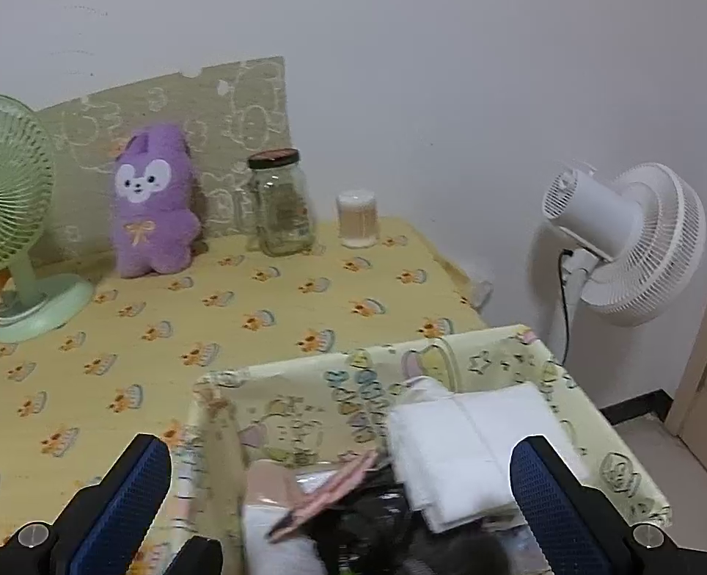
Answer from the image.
(1) What's the z-distance of pixel (612, 391) from the camera, in m? Leave out the unit.
Solution: 1.090
(2) Identify whichever of pixel (530, 169) and pixel (336, 328) lies farther from the camera.
Solution: pixel (530, 169)
(3) i need the depth for pixel (100, 327)
(in m) Leave out the unit.
Solution: 0.489
(4) More than 0.23 meters between the camera and pixel (313, 331)?
Solution: yes
(5) Tell me how far it is between pixel (119, 292) and pixel (100, 327). (in m) Leave out the unit.
Solution: 0.096
(6) I need to know if pixel (285, 225) is closer than 0.3 meters to the camera.
Solution: no
(7) Are the camera and pixel (119, 292) separated by more than 0.9 meters?
Solution: no
